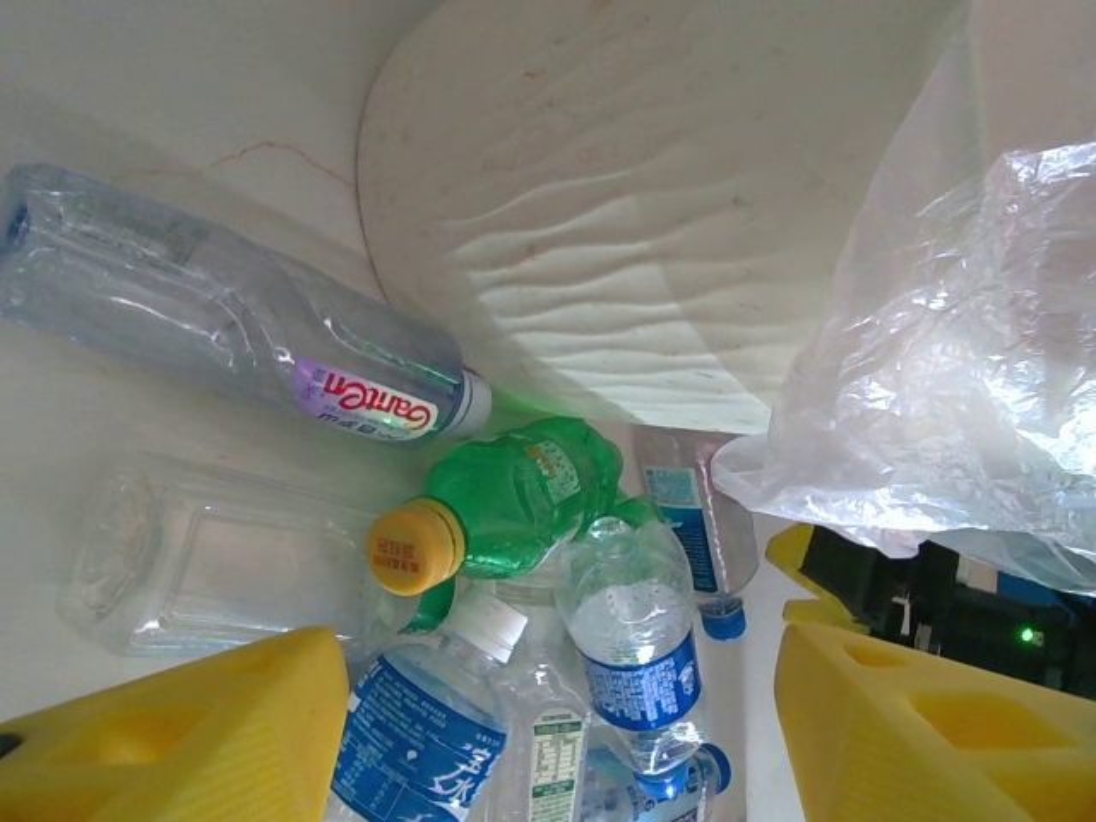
If the robot pushed the bottle at (112, 269) sideways toward the yellow cap at (416, 540), would it push to the left or right, as seen by the camera? Right
With the gripper at the image centre, which of its sides is less likely to bump the bottle at (112, 269), right or left? Right
